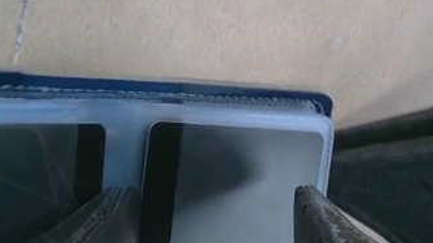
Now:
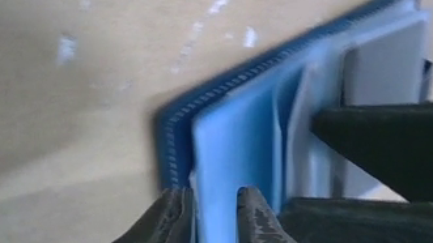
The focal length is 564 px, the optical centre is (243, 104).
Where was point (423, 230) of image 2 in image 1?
moved
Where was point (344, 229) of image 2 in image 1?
moved
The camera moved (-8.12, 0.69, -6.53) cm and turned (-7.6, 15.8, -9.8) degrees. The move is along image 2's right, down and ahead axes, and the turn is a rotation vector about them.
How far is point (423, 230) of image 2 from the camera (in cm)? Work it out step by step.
Match in image 1: it moved, so can't triangulate
Estimated depth ~ 16.6 cm
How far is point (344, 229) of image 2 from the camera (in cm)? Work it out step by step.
Match in image 1: it moved, so can't triangulate
Estimated depth ~ 17.7 cm
